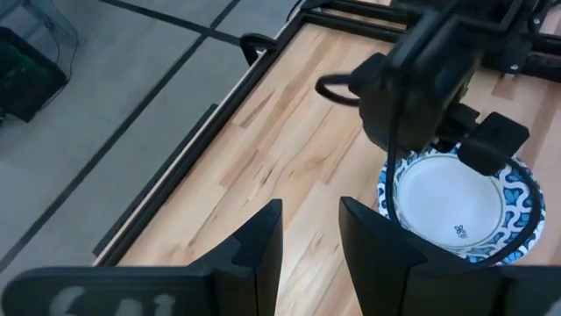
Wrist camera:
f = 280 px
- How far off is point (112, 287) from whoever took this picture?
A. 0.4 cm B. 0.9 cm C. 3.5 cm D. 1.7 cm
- C
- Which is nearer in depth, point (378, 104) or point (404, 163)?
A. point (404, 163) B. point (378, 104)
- B
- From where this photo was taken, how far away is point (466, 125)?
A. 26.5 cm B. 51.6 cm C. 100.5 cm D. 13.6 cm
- A
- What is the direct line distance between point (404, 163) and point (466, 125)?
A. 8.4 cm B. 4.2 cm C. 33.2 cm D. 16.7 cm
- D
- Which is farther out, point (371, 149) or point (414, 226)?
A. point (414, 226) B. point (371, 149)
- B
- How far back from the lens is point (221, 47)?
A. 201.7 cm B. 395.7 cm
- A
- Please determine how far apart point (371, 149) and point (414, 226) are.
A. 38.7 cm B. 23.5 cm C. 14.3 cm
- C
